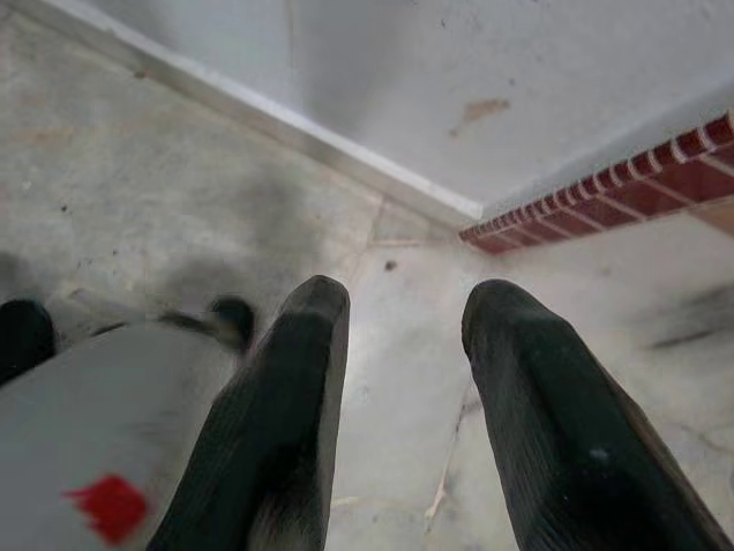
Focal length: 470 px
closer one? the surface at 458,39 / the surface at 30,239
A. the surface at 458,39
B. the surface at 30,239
A.
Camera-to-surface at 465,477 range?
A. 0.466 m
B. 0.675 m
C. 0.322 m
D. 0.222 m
B.
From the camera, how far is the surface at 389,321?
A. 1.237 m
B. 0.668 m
B.
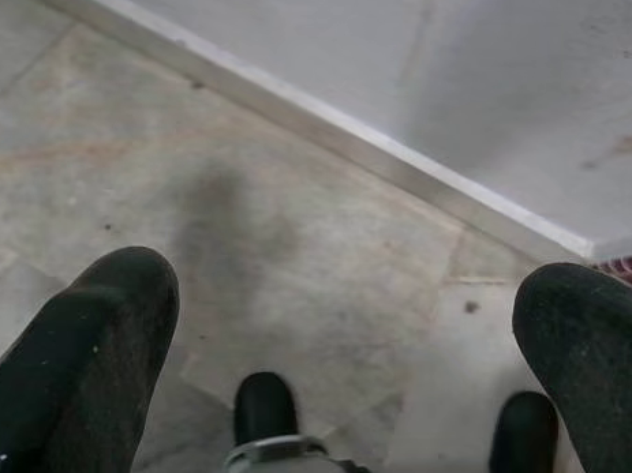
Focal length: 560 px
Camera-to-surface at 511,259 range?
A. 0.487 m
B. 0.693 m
B.
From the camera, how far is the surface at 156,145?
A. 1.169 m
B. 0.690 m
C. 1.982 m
B.
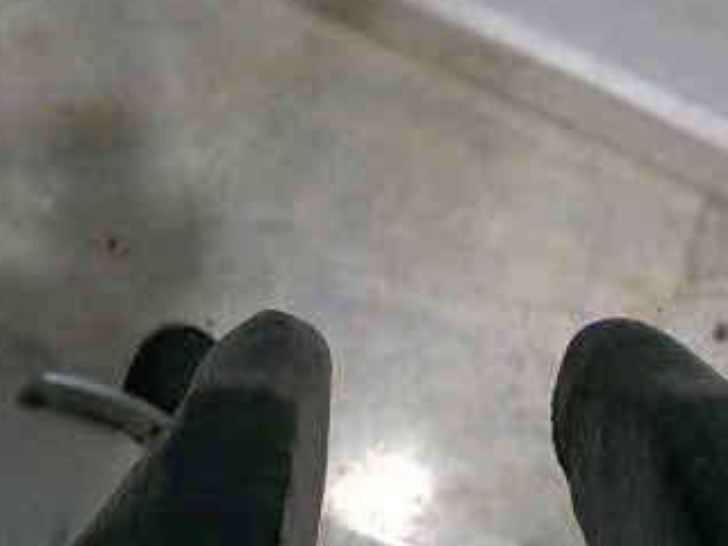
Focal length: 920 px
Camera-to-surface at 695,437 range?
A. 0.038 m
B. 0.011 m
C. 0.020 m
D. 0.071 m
D.
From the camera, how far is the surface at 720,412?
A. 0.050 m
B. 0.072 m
B.
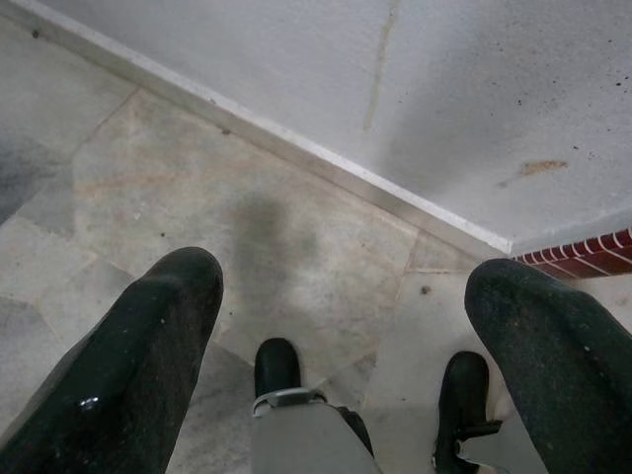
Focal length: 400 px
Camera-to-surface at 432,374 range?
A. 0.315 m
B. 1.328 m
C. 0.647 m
C.
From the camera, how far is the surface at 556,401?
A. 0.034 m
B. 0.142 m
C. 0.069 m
C.
